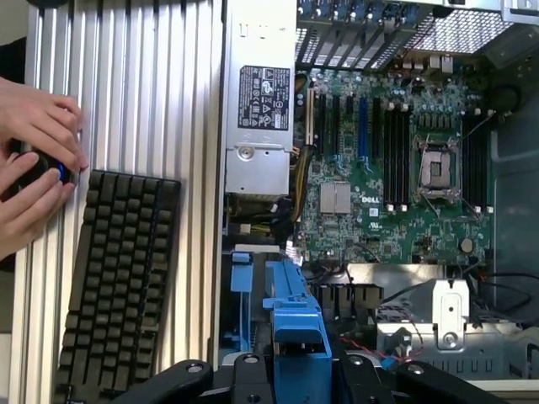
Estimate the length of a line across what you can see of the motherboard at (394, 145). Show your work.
Physical span: about 28.2 cm
Edges: (391, 262), (396, 73)
Span in the image = sqrt((396 - 391)^2 + (262 - 73)^2) = 189 px
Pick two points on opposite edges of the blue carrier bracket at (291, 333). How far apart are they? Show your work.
Physical span: about 1.7 cm
Edges: (273, 336), (324, 329)
Span in the image = sqrt((324 - 273)^2 + (336 - 329)^2) = 51 px
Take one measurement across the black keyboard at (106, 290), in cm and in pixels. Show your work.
Physical span: about 12.1 cm
Edges: (72, 285), (163, 300)
Span in the image = sqrt((163 - 72)^2 + (300 - 285)^2) = 92 px
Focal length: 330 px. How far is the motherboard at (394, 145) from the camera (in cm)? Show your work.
Distance from the camera = focal length * physical span / span in the image = 330 * 28.2 / 189 = 49.2 cm
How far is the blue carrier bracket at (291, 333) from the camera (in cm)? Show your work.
Distance from the camera = focal length * physical span / span in the image = 330 * 1.7 / 51 = 11.0 cm
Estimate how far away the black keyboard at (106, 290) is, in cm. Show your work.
Distance from the camera = focal length * physical span / span in the image = 330 * 12.1 / 92 = 43.4 cm
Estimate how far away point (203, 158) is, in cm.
49.1
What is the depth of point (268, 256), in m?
0.343
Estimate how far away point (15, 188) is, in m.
0.422
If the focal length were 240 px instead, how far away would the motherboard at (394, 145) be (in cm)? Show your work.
Distance from the camera = focal length * physical span / span in the image = 240 * 28.2 / 189 = 35.8 cm
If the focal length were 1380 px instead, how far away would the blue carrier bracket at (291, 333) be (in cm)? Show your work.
Distance from the camera = focal length * physical span / span in the image = 1380 * 1.7 / 51 = 46.0 cm
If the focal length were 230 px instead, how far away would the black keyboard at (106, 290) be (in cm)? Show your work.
Distance from the camera = focal length * physical span / span in the image = 230 * 12.1 / 92 = 30.2 cm
